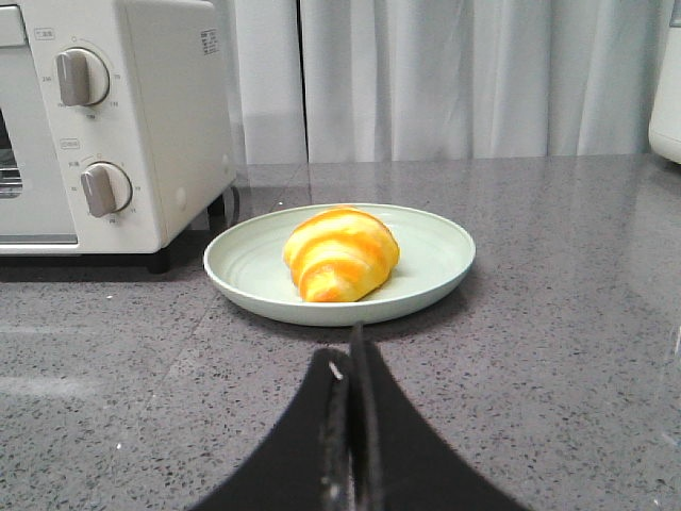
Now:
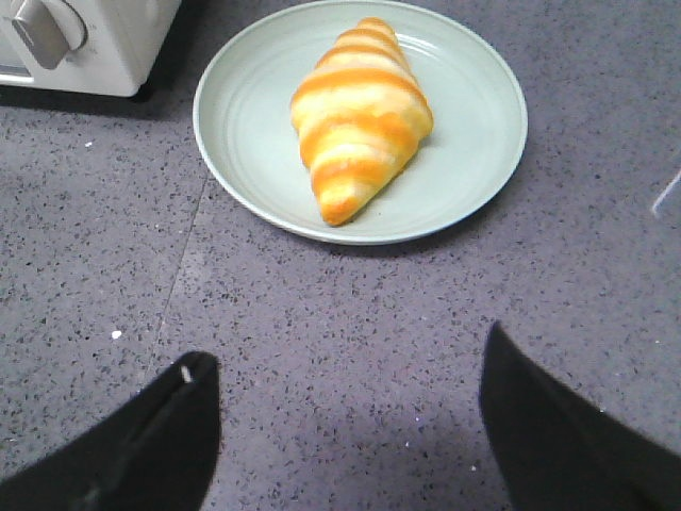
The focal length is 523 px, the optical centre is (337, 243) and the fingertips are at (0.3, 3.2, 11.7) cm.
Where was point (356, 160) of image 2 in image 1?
[337, 260]
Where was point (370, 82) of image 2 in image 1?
[344, 214]
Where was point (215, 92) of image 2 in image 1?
[223, 253]
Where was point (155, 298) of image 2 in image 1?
[149, 380]
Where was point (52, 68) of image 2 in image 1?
[100, 217]
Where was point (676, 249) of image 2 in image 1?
[634, 323]
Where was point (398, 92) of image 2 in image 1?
[367, 219]
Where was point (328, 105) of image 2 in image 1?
[313, 232]
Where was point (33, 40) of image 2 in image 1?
[92, 191]
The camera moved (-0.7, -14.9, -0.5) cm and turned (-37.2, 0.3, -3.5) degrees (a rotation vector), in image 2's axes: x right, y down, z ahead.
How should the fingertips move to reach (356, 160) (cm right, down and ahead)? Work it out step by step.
In image 1: (337, 260)
Lens distortion: small
Corrected for the turn = (337, 260) rotated by (37.2, -0.3, 3.5) degrees = (345, -128)
Shift in y = -128 - 160 = -288 px
Pixels from centre = -128 - 243 = -371 px
Depth = (focal length * move down - pixels from centre * move ahead) / shift = (523 * (-14.9) - (-371) * (-0.5)) / (-288) = (-7792.7 - 185.5) / (-288) = -7978.2 / (-288) = 27.7 cm
Right of the camera = (x - centre x) * depth / focal length = (356 - 337) * 27.7 / 523 = 1.0 cm
Down from the camera = (y - centre y) * depth / focal length = (160 - 243) * 27.7 / 523 = -4.4 cm
Offset = (right, down, depth) - fingertips = (1.0, -4.4, 27.7) - (0.3, 3.2, 11.7) = (0.7, -7.6, 16.0) cm
Between the fingers? no
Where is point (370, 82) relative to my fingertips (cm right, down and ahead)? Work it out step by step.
In image 1: (344, 214)
Lens distortion: small
Corrected for the turn = (344, 214) rotated by (37.2, -0.3, 3.5) degrees = (358, -201)
Shift in y = -201 - 82 = -283 px
Pixels from centre = -201 - 243 = -444 px
Depth = (focal length * move down - pixels from centre * move ahead) / shift = (523 * (-14.9) - (-444) * (-0.5)) / (-283) = (-7792.7 - 222) / (-283) = -8014.7 / (-283) = 28.3 cm
Right of the camera = (x - centre x) * depth / focal length = (370 - 337) * 28.3 / 523 = 1.8 cm
Down from the camera = (y - centre y) * depth / focal length = (82 - 243) * 28.3 / 523 = -8.7 cm
Offset = (right, down, depth) - fingertips = (1.8, -8.7, 28.3) - (0.3, 3.2, 11.7) = (1.5, -11.9, 16.6) cm
Between the fingers? no
